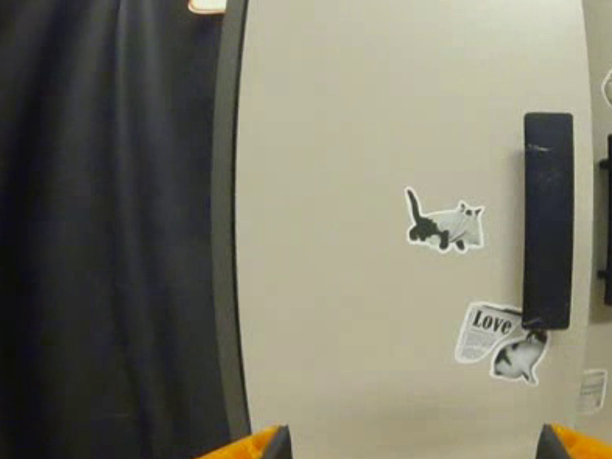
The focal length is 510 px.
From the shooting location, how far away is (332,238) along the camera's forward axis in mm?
290

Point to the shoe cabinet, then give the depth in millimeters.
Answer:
[491,192], 257 millimeters

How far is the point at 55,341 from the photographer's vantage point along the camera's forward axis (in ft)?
2.283

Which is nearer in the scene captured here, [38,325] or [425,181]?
[425,181]

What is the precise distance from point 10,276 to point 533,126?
0.672m

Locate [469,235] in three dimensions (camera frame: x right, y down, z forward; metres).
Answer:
(0.089, 0.004, 0.262)

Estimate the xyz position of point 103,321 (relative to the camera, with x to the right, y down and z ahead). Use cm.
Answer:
(-34.9, 17.4, 78.6)

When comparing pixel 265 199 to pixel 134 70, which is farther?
pixel 134 70

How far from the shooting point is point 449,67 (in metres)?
0.263

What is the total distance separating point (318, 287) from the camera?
29.4cm

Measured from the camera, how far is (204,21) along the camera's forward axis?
83.7 cm

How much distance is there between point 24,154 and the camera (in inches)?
25.62

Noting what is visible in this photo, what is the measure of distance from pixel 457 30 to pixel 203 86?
0.663 m

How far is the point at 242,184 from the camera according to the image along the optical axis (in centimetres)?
31.1

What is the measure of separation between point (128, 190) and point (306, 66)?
2.098ft

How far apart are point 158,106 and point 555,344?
31.34 inches

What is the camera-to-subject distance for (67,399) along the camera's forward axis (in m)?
0.695

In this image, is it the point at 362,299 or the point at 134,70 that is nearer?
the point at 362,299
